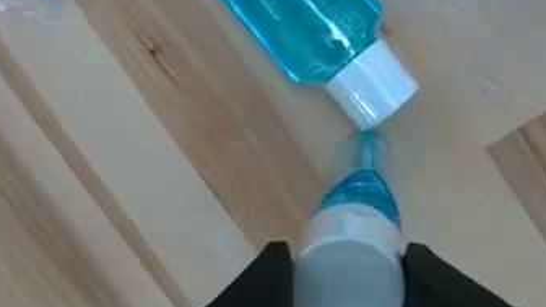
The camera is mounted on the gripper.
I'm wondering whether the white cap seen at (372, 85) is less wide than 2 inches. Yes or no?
yes
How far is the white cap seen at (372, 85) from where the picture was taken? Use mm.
From the viewpoint of this photo, the white cap seen at (372, 85) is 158 millimetres away.
